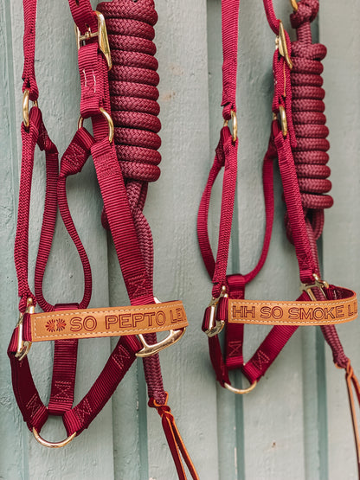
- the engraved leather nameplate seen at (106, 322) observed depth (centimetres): 68.4
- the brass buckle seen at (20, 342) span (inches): 2.4
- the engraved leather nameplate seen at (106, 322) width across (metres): 0.027
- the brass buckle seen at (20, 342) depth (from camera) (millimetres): 694
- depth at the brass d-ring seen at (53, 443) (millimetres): 725
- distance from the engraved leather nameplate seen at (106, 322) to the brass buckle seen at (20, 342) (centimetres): 8.7
